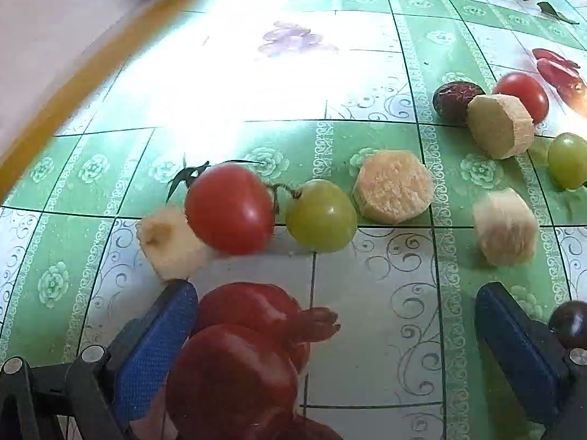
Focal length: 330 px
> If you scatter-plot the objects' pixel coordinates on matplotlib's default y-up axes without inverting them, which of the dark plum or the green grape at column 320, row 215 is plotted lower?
the green grape
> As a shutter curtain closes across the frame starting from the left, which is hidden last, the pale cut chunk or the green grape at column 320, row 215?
the green grape
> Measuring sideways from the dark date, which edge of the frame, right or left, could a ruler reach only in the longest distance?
left
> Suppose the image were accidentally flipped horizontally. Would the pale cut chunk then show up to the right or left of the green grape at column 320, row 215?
right
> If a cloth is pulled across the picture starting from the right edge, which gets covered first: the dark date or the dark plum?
the dark plum
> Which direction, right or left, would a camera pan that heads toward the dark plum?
right
